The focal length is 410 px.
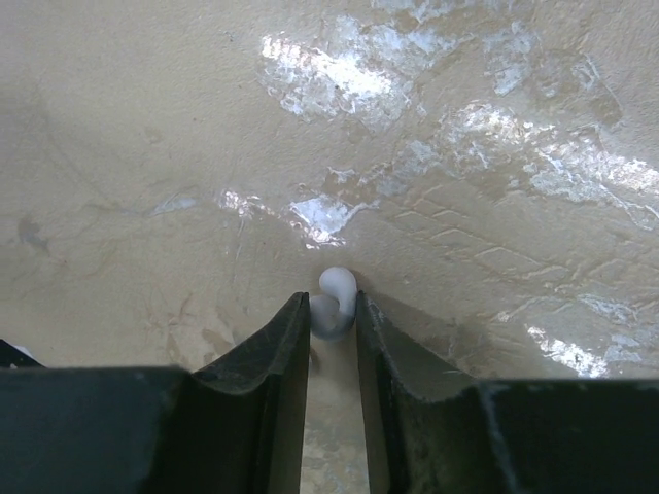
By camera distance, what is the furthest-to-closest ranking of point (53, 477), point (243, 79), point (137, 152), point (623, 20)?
1. point (137, 152)
2. point (243, 79)
3. point (623, 20)
4. point (53, 477)

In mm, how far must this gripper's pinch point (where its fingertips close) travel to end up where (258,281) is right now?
39

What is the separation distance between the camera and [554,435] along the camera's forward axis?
0.100 feet

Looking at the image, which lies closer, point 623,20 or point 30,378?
point 30,378

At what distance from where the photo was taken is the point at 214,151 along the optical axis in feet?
0.549

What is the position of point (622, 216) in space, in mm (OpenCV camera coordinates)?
(90, -12, 127)

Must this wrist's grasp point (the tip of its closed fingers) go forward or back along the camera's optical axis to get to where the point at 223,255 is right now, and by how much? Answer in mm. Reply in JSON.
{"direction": "forward", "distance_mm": 25}

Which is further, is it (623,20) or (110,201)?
(110,201)

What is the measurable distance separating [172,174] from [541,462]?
177mm

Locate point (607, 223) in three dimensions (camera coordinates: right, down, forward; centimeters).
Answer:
(8.6, -0.9, 12.9)

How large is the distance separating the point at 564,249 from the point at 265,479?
116 mm

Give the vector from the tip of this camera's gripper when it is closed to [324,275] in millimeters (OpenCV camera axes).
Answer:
(-4, -9, 10)

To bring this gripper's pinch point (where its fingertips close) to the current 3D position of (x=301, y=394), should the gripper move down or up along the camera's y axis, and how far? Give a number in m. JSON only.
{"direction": "down", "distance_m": 0.022}

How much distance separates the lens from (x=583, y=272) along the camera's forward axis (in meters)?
0.133

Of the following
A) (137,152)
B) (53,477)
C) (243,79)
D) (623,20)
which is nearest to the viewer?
(53,477)

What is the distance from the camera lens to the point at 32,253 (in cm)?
20.9

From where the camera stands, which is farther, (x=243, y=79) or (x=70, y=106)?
(x=70, y=106)

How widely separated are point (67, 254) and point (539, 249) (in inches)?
8.43

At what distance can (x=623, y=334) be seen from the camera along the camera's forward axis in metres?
0.132

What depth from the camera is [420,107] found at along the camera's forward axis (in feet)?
0.460

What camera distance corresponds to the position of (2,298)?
22.2cm

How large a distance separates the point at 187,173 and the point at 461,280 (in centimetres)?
12.0

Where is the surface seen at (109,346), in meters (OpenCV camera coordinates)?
(-0.115, 0.047, 0.203)

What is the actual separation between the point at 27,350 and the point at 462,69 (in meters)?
0.259

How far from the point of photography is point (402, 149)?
14.4cm

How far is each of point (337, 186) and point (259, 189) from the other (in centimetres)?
3.3

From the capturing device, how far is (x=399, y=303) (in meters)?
0.154
